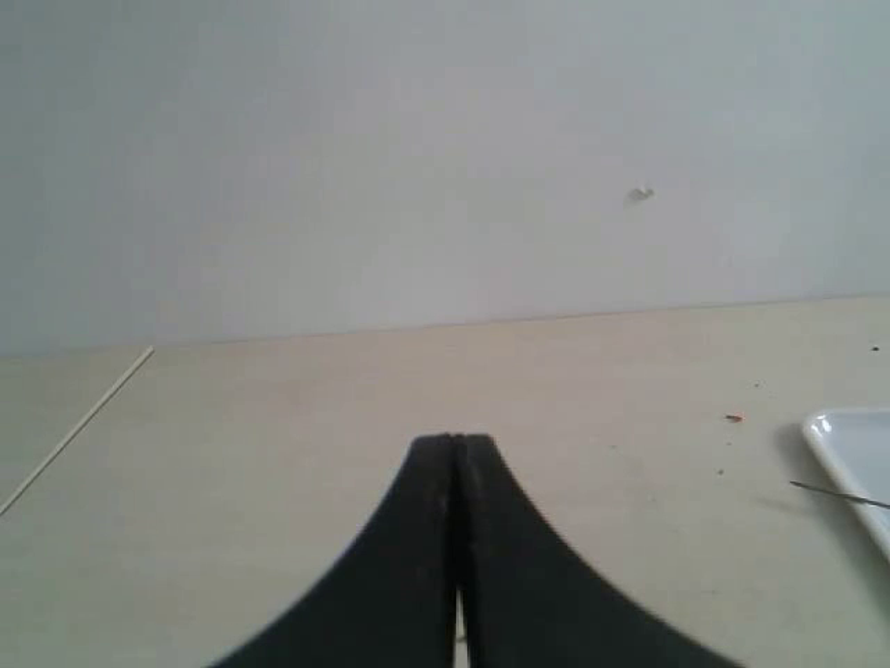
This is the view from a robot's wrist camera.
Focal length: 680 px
Input: Compute the lateral displacement of the thin grey metal skewer at [851, 497] from the center of the fingertips. [cm] Answer in JSON. Count left as positive.
Output: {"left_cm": -24.4}
Input: Determine the vertical component, in the gripper camera image, of the thin grey metal skewer at [851, 497]'s offset from the gripper's pointing line. [cm] Answer in JSON. Positive means up.
Output: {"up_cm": -18.3}
Input: Quick check: fingertips to the thin grey metal skewer at [851, 497], along the approach axis, how far, in cm? Answer in JSON.
Output: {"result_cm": 24.7}
